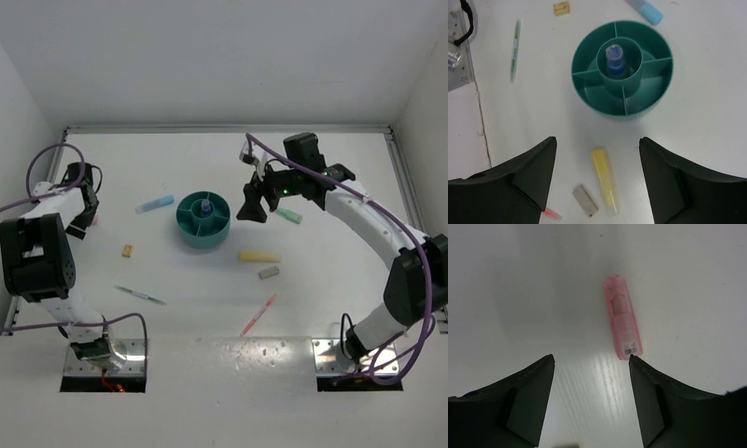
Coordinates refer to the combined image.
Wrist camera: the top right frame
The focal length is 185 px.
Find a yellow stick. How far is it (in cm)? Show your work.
Pixel: (604, 179)
Edge pixels: (597, 148), (616, 215)
Size in the image = √((616 - 597)² + (215 - 148)²) = 70 px
Real size ≈ 12.1 cm
Depth = focal length · real size / size in the image = 185 · 12.1 / 70 = 32.0 cm
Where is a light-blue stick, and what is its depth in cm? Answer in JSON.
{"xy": [646, 9], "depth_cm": 35.8}
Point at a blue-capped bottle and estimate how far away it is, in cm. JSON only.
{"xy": [615, 61], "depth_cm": 20.7}
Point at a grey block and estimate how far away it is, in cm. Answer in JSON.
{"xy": [585, 199], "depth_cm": 32.8}
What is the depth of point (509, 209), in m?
0.07
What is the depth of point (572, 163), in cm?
34.8
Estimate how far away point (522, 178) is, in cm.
8.3
